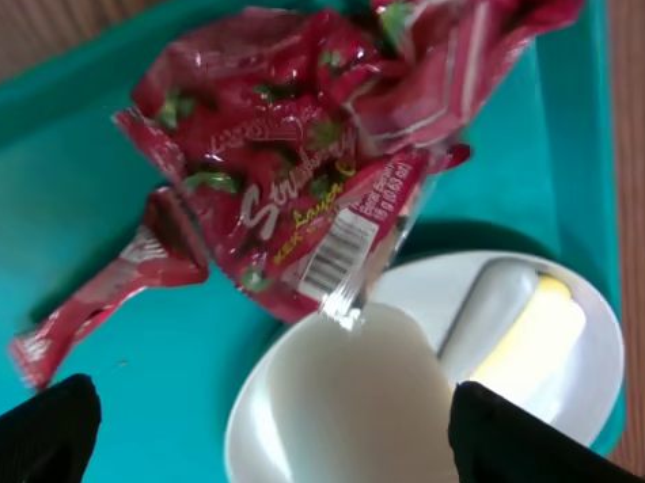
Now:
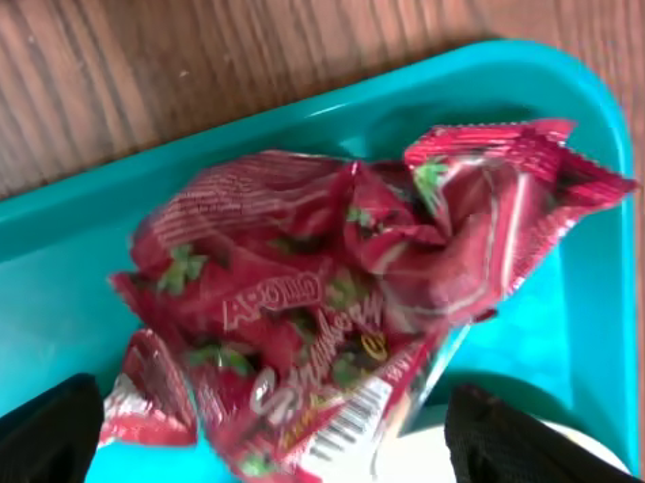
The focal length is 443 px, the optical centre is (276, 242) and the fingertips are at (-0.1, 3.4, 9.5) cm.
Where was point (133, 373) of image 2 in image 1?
[152, 225]
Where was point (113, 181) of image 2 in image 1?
[111, 46]
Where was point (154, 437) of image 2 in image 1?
[174, 279]
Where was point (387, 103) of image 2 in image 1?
out of view
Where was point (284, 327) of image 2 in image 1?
[265, 153]
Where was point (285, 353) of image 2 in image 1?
[265, 171]
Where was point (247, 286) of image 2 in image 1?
[233, 124]
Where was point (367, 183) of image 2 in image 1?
[337, 27]
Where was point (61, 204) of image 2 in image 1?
[69, 73]
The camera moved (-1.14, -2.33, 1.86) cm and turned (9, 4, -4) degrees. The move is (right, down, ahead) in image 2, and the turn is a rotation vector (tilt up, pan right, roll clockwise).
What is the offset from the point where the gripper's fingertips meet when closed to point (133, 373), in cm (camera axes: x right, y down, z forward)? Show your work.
Same point in image 1: (152, 225)
Lens distortion: small
With the camera's turn undone = (152, 225) rotated by (-9, -4, 4) degrees = (116, 285)
Disparity in y = 285 - 373 = -88 px
Pixels from centre = 285 - 242 = 43 px
Depth = (focal length * move down - pixels from centre * move ahead) / disparity = (443 * (-2.33) - 43 * 1.86) / (-88) = (-1032.19 - 79.98) / (-88) = -1112.17 / (-88) = 12.6 cm
Right of the camera = (x - centre x) * depth / focal length = (133 - 276) * 12.6 / 443 = -4.1 cm
Down from the camera = (y - centre y) * depth / focal length = (373 - 242) * 12.6 / 443 = 3.7 cm
From the fingertips = (right, down, depth) - fingertips = (-4.1, 3.7, 12.6) - (-0.1, 3.4, 9.5) = (-4.0, 0.3, 3.1) cm
Between the fingers? no
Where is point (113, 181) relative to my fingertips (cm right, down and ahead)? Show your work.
Same point in image 1: (111, 46)
Lens distortion: small
With the camera's turn undone = (111, 46) rotated by (-9, -4, 4) degrees = (97, 109)
Disparity in y = 109 - 181 = -72 px
Pixels from centre = 109 - 242 = -133 px
Depth = (focal length * move down - pixels from centre * move ahead) / disparity = (443 * (-2.33) - (-133) * 1.86) / (-72) = (-1032.19 - (-247.38)) / (-72) = -784.81 / (-72) = 10.9 cm
Right of the camera = (x - centre x) * depth / focal length = (113 - 276) * 10.9 / 443 = -4.0 cm
Down from the camera = (y - centre y) * depth / focal length = (181 - 242) * 10.9 / 443 = -1.5 cm
From the fingertips = (right, down, depth) - fingertips = (-4.0, -1.5, 10.9) - (-0.1, 3.4, 9.5) = (-3.9, -4.9, 1.4) cm
Between the fingers? no
